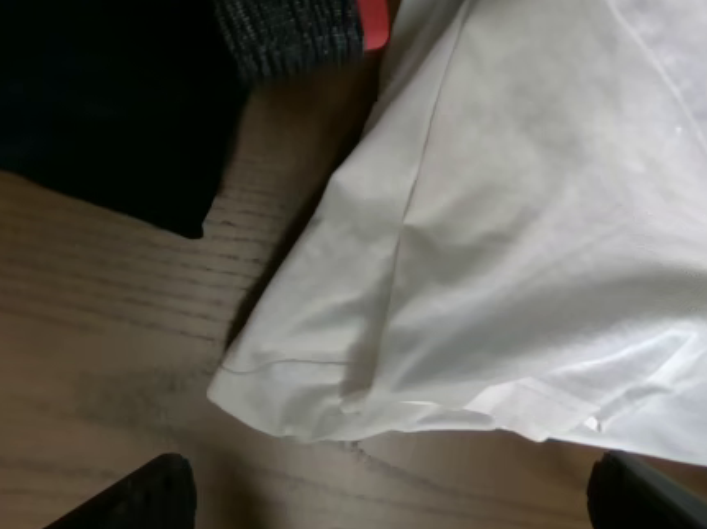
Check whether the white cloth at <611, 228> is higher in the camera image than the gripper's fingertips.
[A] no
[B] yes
B
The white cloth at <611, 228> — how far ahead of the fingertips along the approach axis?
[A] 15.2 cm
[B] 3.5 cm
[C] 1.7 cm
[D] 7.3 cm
A
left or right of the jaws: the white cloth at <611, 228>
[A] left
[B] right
B
